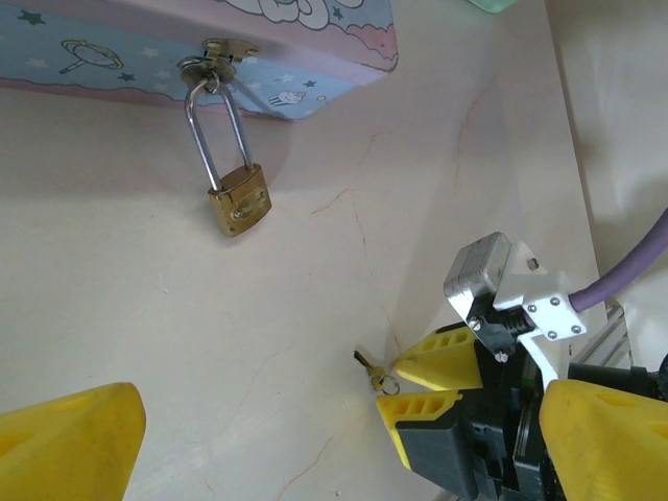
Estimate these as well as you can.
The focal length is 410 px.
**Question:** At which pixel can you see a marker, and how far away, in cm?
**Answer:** Not found.

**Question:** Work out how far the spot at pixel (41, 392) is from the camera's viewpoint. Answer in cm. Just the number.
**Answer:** 15.5

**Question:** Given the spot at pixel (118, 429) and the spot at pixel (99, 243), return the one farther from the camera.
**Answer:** spot at pixel (99, 243)

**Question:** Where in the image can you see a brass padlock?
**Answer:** (238, 205)

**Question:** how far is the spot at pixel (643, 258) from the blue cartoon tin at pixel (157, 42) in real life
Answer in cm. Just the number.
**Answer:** 19.4

